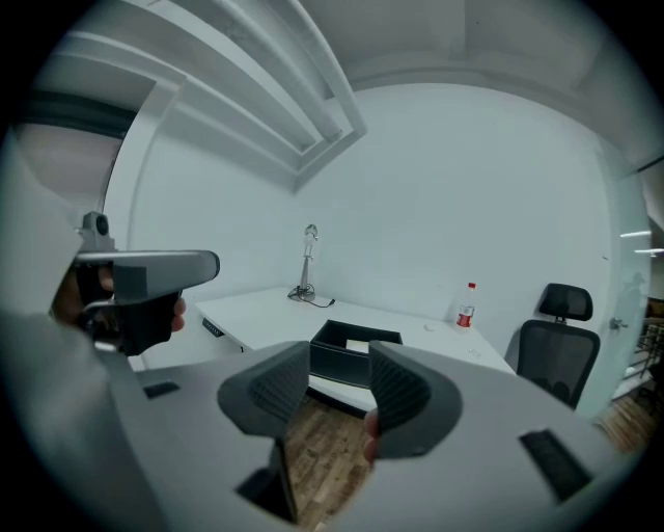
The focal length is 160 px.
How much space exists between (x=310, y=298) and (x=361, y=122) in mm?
1135

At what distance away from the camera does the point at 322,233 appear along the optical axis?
1002 mm

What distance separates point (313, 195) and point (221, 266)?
73.3cm

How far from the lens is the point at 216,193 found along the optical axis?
62.8 cm

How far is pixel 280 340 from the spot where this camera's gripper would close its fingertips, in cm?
41.8

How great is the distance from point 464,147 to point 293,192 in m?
1.166

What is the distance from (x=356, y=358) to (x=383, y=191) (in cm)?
84.6

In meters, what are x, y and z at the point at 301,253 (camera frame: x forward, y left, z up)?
(1.073, 0.242, 0.083)

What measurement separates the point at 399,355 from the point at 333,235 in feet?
3.002

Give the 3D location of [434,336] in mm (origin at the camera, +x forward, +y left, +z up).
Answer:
(539, -394, -287)

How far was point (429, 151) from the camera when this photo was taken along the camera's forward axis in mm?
705

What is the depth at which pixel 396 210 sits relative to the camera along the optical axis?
2.623ft

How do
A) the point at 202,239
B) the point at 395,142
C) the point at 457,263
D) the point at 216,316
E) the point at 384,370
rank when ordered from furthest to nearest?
the point at 395,142, the point at 457,263, the point at 202,239, the point at 216,316, the point at 384,370

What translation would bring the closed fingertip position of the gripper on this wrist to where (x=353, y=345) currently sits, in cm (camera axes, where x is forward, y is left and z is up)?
(25.4, -4.9, -14.6)

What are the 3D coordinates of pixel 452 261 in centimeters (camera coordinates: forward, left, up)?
(68.3, -58.7, 1.8)

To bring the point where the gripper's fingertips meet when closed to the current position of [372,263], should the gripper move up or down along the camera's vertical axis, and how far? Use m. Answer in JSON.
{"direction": "up", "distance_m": 0.061}

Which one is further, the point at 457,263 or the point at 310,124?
the point at 310,124

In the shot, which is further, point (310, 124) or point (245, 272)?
point (310, 124)

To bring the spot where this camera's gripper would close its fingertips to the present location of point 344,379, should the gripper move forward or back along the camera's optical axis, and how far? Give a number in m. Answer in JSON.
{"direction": "forward", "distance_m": 0.188}

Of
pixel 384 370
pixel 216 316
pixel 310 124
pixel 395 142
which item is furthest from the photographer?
pixel 310 124

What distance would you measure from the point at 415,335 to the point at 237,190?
1104 mm

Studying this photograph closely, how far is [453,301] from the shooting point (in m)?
0.679

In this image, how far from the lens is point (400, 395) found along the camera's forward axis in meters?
0.068

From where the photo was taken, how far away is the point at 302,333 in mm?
510

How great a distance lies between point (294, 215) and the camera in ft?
3.628

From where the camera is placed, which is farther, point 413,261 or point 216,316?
point 413,261

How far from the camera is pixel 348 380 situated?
0.961ft
